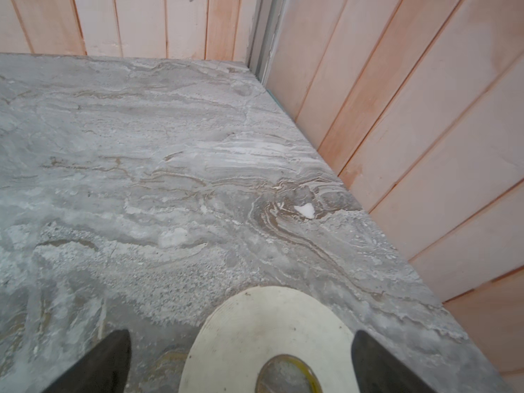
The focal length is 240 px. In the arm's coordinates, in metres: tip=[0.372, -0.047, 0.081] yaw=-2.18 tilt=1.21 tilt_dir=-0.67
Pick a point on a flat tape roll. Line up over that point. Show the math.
Flat tape roll: pixel (245, 328)
Spot straight below the gripper: (226, 371)
Gap right in the image ≈ 0.011 m
Gap up in the image ≈ 0.022 m
Image right, in the arm's axes = (cos(yaw), sin(yaw)) = (cos(-2.18), sin(-2.18)) = (-0.572, -0.820)
Image up, in the arm's axes = (-sin(yaw), cos(yaw)) = (0.820, -0.572)
Move = gap right × image right + gap up × image up = 0.011 × (-0.572, -0.820) + 0.022 × (0.820, -0.572) = (0.012, -0.022) m
Goal = tip + move = (0.372, -0.047) + (0.012, -0.022) = (0.384, -0.069) m
Length of the move = √(0.012² + (-0.022)²) = 0.025 m
Lined up already (within 0.02 m)? 0.025 ≥ 0.02, so no
